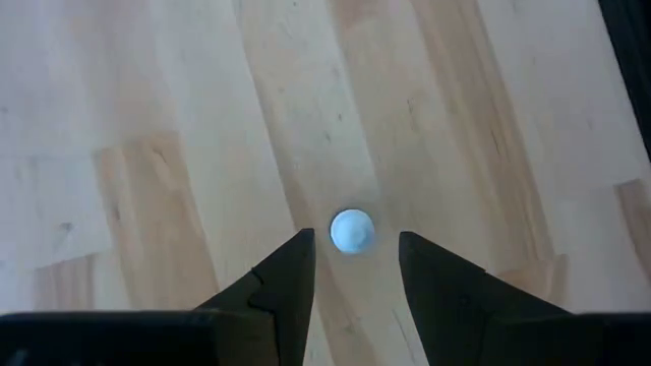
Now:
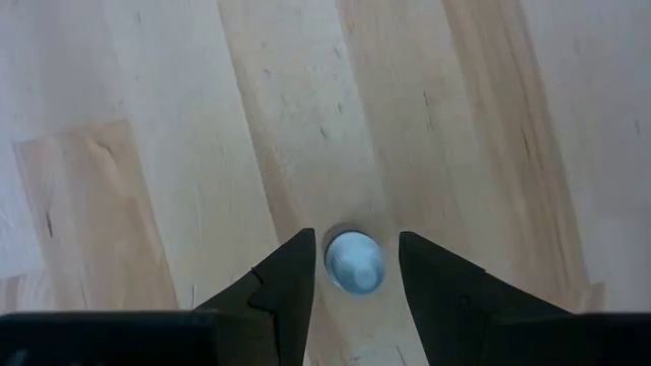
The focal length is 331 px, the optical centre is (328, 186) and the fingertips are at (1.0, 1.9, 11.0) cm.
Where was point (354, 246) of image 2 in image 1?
[354, 220]
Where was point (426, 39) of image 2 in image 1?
[408, 59]
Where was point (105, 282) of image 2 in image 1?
[158, 259]
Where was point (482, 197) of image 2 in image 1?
[460, 186]
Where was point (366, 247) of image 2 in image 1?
[364, 221]
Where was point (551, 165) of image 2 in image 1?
[518, 158]
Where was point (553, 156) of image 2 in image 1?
[519, 151]
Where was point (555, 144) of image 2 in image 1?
[520, 141]
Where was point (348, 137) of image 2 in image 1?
[347, 141]
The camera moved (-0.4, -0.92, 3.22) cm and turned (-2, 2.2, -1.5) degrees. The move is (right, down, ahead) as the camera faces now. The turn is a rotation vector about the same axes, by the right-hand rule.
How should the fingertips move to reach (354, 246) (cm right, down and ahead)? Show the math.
Same point in image 1: (354, 220)
Lens distortion: small
Corrected for the turn = (354, 220) rotated by (2, -2.2, 1.5) degrees = (340, 209)
Disparity in y = 209 - 246 = -37 px
Pixels from centre = 209 - 186 = 23 px
Depth = (focal length * move down - pixels from centre * move ahead) / disparity = (331 * (-0.92) - 23 * 3.22) / (-37) = (-304.52 - 74.06) / (-37) = -378.58 / (-37) = 10.2 cm
Right of the camera = (x - centre x) * depth / focal length = (354 - 328) * 10.2 / 331 = 0.8 cm
Down from the camera = (y - centre y) * depth / focal length = (246 - 186) * 10.2 / 331 = 1.8 cm
From the fingertips = (right, down, depth) - fingertips = (0.8, 1.8, 10.2) - (1.0, 1.9, 11.0) = (-0.2, -0.1, -0.8) cm
Is that point where the fingertips would close? yes
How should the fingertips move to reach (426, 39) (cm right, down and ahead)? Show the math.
Same point in image 1: (408, 59)
Lens distortion: small
Corrected for the turn = (408, 59) rotated by (2, -2.2, 1.5) degrees = (399, 49)
Disparity in x = 399 - 426 = -27 px
Pixels from centre = 399 - 328 = 71 px
Depth = (focal length * move right - pixels from centre * move ahead) / disparity = (331 * (-0.4) - 71 * 3.22) / (-27) = (-132.4 - 228.62) / (-27) = -361.02 / (-27) = 13.4 cm
Right of the camera = (x - centre x) * depth / focal length = (426 - 328) * 13.4 / 331 = 4.0 cm
Down from the camera = (y - centre y) * depth / focal length = (39 - 186) * 13.4 / 331 = -6.0 cm
From the fingertips = (right, down, depth) - fingertips = (4.0, -6.0, 13.4) - (1.0, 1.9, 11.0) = (3.0, -7.9, 2.4) cm
Is that point where the fingertips would close? no
